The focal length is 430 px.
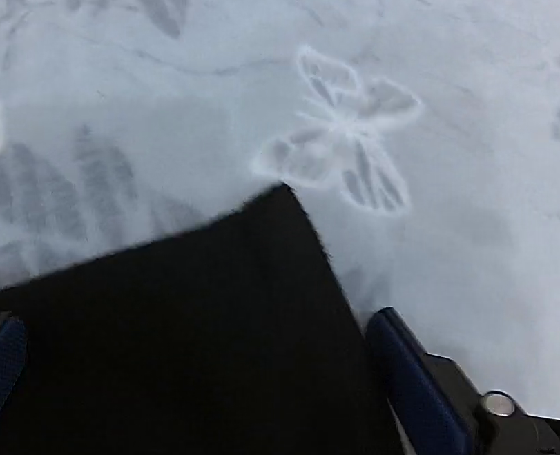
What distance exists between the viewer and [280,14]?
6.40 inches

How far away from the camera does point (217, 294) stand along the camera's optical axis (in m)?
0.11

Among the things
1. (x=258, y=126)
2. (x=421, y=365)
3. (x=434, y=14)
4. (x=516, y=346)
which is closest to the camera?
(x=421, y=365)

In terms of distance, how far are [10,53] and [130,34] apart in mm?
56

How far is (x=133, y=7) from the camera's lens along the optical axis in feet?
0.53

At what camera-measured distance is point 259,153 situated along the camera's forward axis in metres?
0.13

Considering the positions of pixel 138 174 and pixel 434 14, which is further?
pixel 434 14

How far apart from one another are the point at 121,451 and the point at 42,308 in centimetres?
4.7

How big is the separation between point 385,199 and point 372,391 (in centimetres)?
5.7

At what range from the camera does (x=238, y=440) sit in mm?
99

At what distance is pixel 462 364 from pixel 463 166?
0.07m

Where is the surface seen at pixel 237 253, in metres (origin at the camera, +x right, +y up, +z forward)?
(-0.012, -0.007, 0.120)

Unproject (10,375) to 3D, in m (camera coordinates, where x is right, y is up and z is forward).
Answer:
(-0.069, -0.041, 0.091)

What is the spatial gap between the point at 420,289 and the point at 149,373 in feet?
0.26

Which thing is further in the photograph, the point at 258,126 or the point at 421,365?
the point at 258,126

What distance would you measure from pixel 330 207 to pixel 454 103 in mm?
70

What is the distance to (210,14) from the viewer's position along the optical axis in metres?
0.16

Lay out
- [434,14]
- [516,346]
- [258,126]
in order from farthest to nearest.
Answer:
[434,14] > [258,126] > [516,346]

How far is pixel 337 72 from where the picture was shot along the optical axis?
15.1 cm

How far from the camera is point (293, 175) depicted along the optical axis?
13.1 centimetres

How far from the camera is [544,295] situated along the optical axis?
12.2cm

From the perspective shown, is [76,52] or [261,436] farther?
[76,52]

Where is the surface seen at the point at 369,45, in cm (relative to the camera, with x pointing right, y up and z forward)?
(3.8, 7.1, 15.8)
